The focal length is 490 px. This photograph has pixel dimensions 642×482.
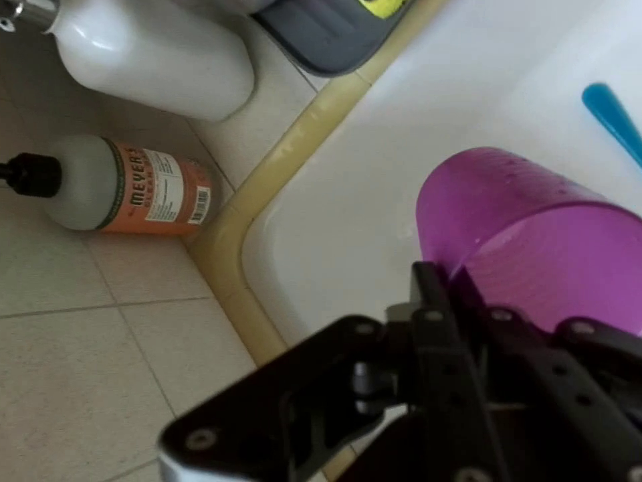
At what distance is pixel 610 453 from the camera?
71mm

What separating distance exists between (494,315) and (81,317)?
279mm

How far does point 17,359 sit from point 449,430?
0.272m

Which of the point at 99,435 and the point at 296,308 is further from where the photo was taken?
the point at 296,308

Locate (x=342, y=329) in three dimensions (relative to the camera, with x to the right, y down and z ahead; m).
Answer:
(0.005, 0.022, 0.119)

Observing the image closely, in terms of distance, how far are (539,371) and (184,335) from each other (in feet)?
1.025

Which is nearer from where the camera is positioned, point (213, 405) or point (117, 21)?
point (213, 405)

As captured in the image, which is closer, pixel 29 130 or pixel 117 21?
pixel 117 21

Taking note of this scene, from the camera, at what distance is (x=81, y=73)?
0.324 meters

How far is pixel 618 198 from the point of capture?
41.4 cm

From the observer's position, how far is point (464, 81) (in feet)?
1.344

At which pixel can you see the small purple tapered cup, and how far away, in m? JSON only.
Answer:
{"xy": [544, 244], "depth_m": 0.197}

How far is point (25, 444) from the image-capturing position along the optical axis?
0.248m

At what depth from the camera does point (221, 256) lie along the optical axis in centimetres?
43.4

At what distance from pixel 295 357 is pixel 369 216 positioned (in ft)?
1.328

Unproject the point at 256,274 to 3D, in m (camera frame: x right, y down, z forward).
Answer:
(-0.056, 0.030, 0.434)

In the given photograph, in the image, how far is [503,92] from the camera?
1.471ft

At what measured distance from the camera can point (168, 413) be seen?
1.028 feet
